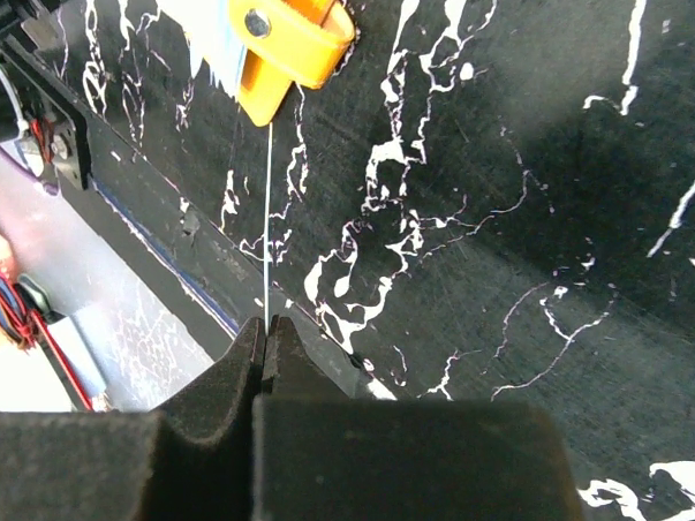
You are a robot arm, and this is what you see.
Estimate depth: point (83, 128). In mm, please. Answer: Maybe 342 millimetres.
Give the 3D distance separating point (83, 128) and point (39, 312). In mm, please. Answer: I get 422 millimetres.
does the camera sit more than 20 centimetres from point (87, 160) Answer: Yes.
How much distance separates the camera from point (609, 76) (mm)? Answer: Roughly 131 millimetres.
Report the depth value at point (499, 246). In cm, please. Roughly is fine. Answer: 17 centimetres from the camera.
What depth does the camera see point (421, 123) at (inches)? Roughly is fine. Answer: Maybe 7 inches.
